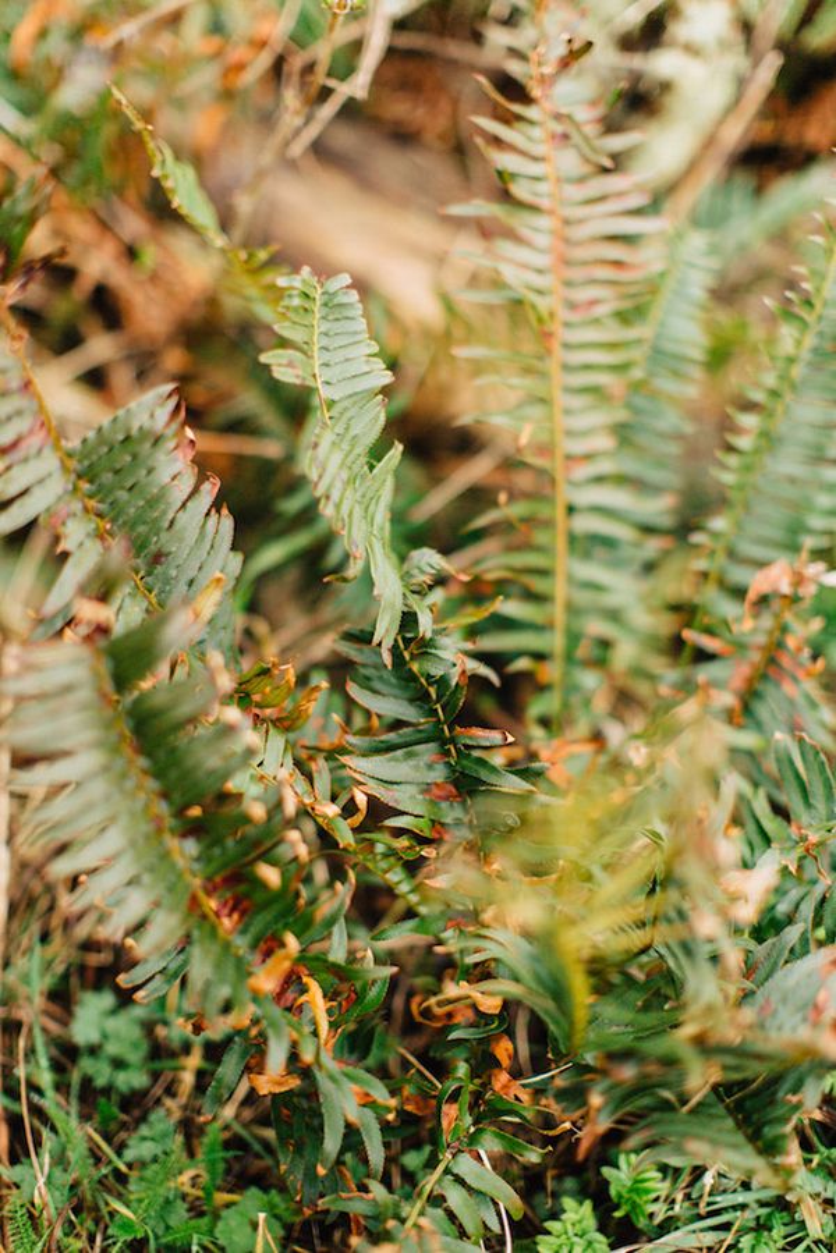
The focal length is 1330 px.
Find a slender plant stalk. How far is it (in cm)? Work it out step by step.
Pixel: (559, 436)
Edge pixels: (537, 91), (559, 726)
Span in pixels = √((559 − 537)² + (726 − 91)²) = 635 px
Physical span ≈ 35.5 cm
Depth = focal length × physical span / span in pixels = 1330 × 35.5 / 635 = 74.4 cm
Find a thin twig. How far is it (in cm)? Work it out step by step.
Pixel: (28, 1128)
Edge pixels: (24, 1023), (53, 1221)
Span in pixels = √((53 − 24)² + (1221 − 1023)²) = 200 px
Physical span ≈ 9.1 cm
Depth = focal length × physical span / span in pixels = 1330 × 9.1 / 200 = 60.5 cm
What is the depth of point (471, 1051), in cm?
60.4
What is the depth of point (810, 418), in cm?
72.1
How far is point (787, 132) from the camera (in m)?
0.968
